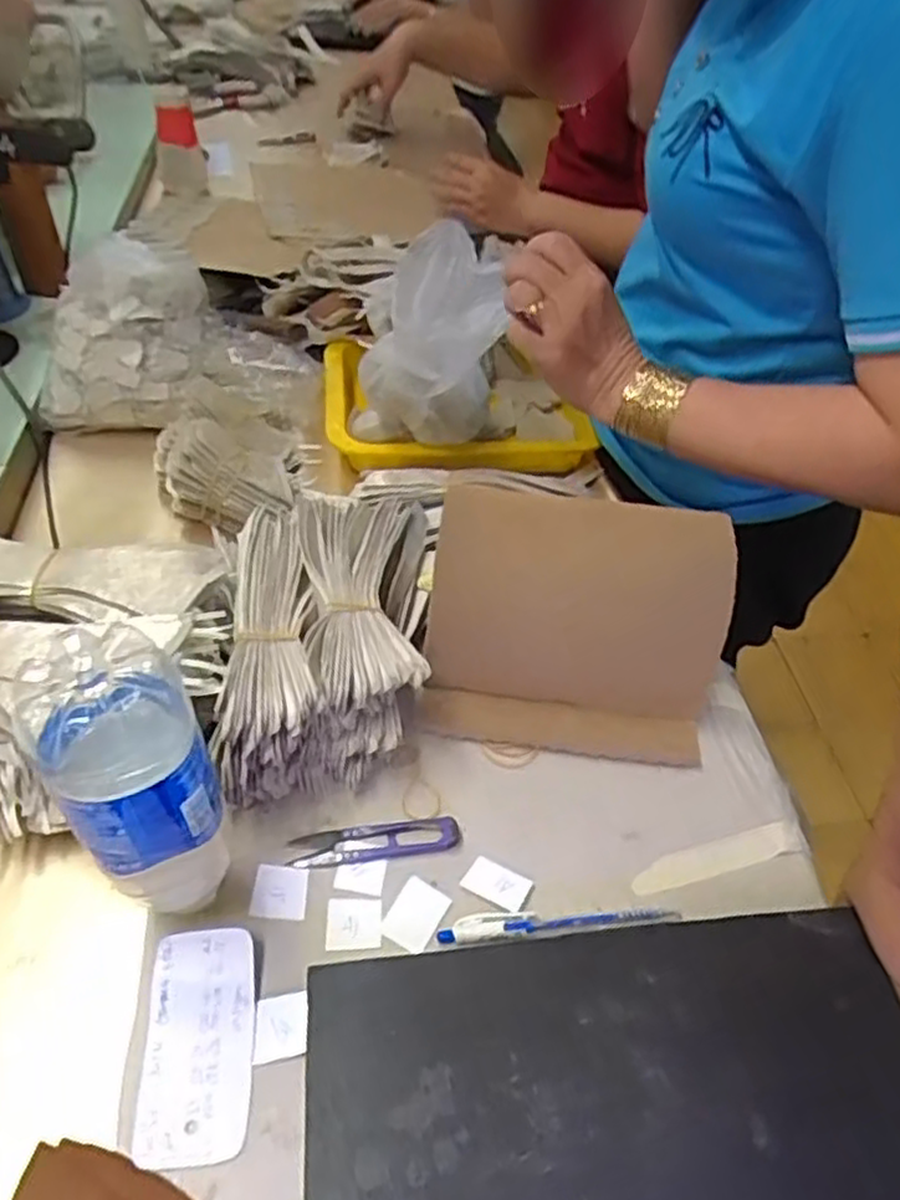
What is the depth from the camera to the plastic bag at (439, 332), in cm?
64.2
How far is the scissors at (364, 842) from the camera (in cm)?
48.4
